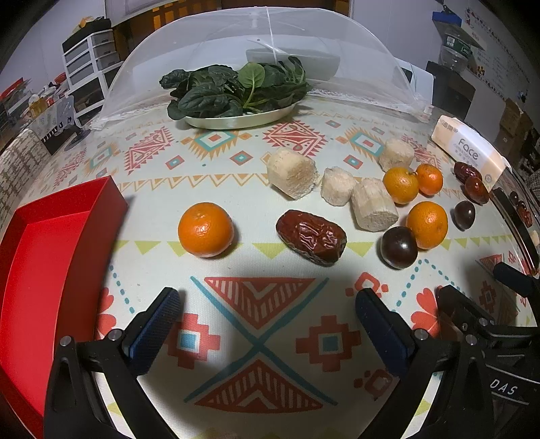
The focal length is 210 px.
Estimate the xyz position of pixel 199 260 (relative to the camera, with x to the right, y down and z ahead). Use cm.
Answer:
(-4.5, 2.1, 12.9)

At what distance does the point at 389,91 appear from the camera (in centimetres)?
27.3

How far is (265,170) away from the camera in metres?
0.18

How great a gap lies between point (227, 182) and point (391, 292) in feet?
0.50

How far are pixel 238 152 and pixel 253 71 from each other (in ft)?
0.40

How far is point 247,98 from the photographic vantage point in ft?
0.73

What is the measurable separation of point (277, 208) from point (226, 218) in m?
0.05

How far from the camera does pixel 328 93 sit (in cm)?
29.9

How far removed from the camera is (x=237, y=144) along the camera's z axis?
209 mm

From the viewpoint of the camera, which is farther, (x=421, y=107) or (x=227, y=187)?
(x=421, y=107)

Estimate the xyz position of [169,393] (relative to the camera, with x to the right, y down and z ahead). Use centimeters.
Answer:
(-5.5, 9.1, 7.8)

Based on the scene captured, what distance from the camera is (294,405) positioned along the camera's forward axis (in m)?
0.08

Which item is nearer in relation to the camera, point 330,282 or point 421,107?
point 330,282

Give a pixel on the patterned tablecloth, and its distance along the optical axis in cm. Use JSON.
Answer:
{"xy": [260, 304], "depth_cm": 11.3}

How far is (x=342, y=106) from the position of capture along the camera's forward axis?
0.966 ft

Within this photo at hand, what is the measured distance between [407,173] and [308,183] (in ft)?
0.28

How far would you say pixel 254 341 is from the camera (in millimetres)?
100

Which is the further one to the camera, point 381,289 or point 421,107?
point 421,107
